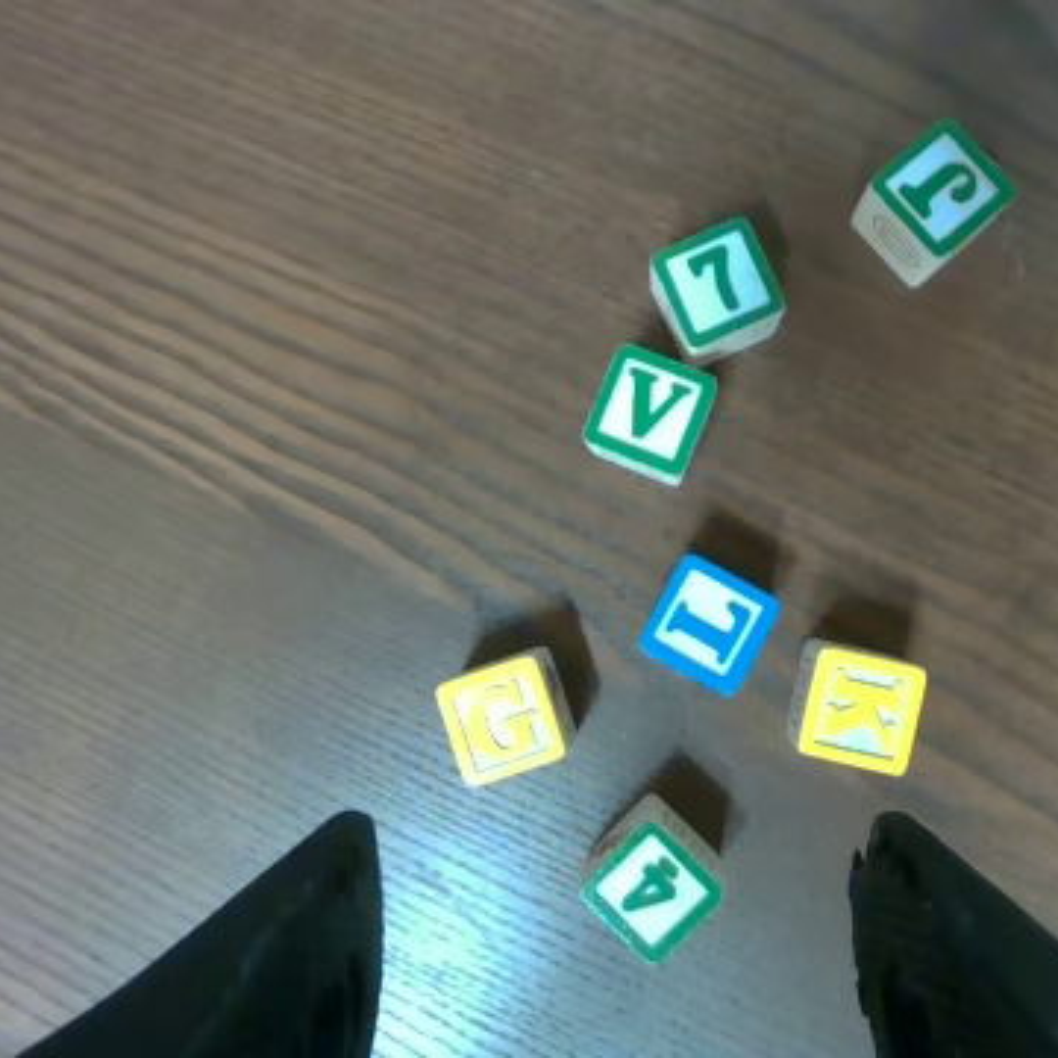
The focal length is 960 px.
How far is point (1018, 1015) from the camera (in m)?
0.059
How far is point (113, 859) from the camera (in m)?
0.301
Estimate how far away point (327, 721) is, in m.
0.298
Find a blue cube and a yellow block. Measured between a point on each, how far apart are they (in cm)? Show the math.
Blue cube: at (709, 627), depth ≈ 26.2 cm
Yellow block: at (501, 703), depth ≈ 26.5 cm
Gap across the image ≈ 6.1 cm
Depth gap = 26.5 − 26.2 = 0.3 cm
Straight-line distance = √(gap across the image² + depth gap²) = √(6.1² + 0.3²) = 6.1 cm
